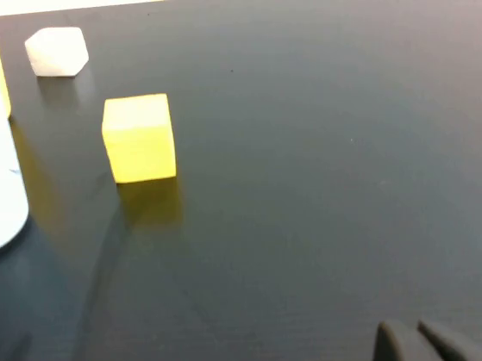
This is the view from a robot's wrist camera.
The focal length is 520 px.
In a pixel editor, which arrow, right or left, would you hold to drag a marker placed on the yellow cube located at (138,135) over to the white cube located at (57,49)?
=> left
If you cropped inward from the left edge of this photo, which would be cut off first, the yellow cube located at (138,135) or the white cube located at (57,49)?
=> the white cube
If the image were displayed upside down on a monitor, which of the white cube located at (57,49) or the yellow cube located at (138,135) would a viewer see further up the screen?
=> the yellow cube
